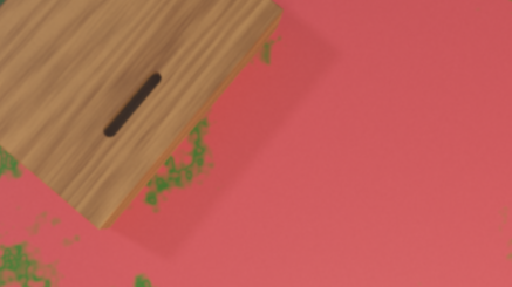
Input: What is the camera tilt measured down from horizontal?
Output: 84 degrees
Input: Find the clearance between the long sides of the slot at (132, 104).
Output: 0.6 cm
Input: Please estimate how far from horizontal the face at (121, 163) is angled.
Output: 0 degrees
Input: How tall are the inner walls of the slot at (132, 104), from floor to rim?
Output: 1.3 cm
